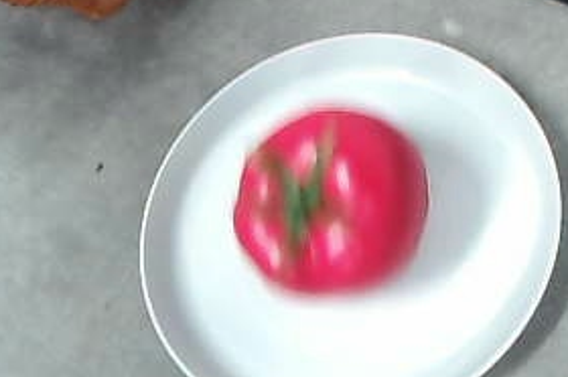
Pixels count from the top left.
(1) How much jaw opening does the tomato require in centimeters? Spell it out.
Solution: eight centimetres
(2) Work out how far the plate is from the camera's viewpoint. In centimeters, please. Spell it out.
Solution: thirty-seven centimetres
